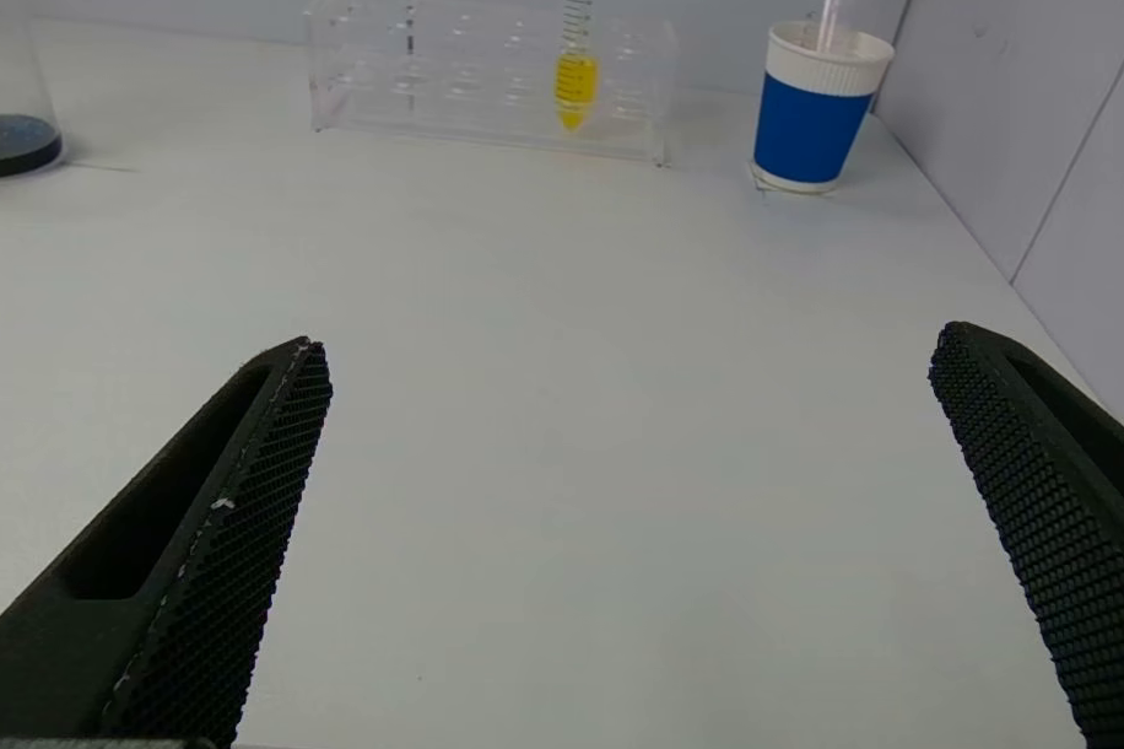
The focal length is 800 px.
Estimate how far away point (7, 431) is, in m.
0.288
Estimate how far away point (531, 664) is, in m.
0.236
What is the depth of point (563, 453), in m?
0.310
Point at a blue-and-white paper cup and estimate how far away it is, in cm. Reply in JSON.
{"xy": [822, 85], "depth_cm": 47.8}
